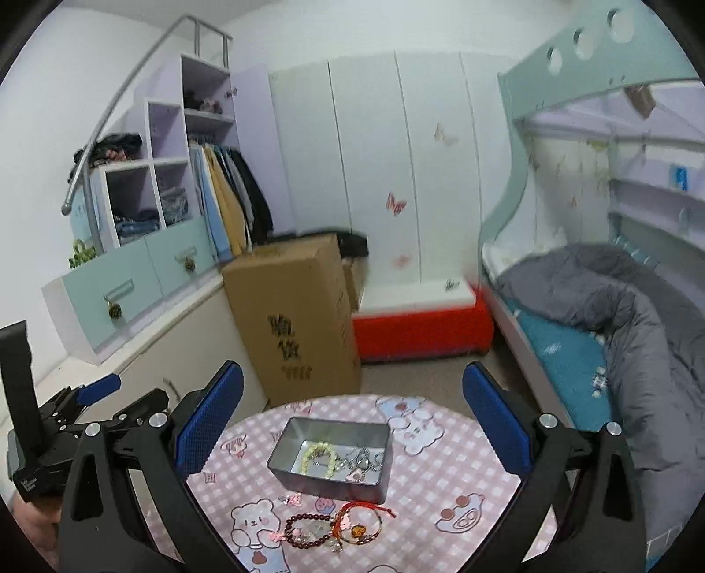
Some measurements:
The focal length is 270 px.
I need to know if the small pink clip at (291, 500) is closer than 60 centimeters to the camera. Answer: yes
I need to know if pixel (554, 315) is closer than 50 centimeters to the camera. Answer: no
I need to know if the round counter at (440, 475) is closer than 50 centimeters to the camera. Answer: yes
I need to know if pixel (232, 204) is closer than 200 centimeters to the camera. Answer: yes
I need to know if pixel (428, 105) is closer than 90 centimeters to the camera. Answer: no
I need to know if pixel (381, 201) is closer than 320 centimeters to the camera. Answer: yes
